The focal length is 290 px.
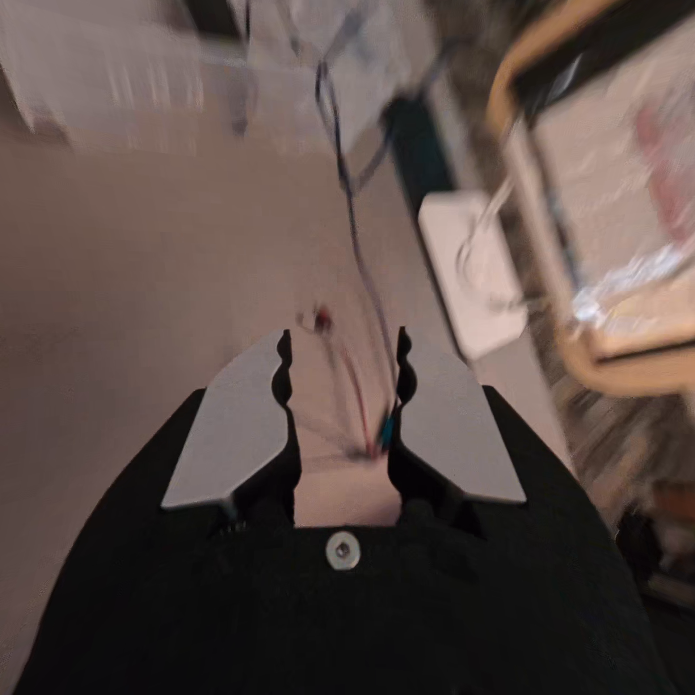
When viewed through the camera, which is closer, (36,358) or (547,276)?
(36,358)

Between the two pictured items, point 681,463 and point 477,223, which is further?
point 681,463

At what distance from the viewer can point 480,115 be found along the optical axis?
1.898 metres

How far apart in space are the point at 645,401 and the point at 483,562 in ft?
11.120

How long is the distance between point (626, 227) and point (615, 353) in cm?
11.1

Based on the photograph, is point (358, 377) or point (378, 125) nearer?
point (358, 377)

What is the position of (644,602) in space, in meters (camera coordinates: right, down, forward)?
(1.695, 1.455, 1.664)

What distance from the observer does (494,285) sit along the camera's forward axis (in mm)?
447

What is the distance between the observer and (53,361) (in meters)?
0.204

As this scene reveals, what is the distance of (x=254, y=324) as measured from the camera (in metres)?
0.275

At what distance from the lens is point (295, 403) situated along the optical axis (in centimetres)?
28.1

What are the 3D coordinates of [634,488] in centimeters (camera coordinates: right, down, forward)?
(200.1, 98.7, 203.7)

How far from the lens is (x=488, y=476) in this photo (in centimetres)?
6.6

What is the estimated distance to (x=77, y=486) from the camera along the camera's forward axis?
7.80 inches

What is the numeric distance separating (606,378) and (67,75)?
0.473 meters

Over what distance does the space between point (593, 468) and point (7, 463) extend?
2517 mm

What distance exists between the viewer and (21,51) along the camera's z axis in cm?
15.8
